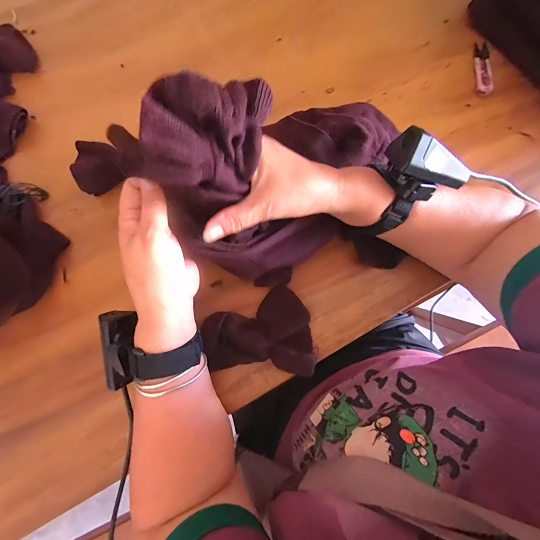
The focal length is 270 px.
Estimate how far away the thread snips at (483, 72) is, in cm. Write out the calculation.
Opposite edges: (480, 43), (485, 95)
True span ≈ 7.6 cm
Span in pixels = √((485 − 480)² + (95 − 43)²) = 52 px
Depth = focal length × true span / span in pixels = 270 × 7.6 / 52 = 39.5 cm
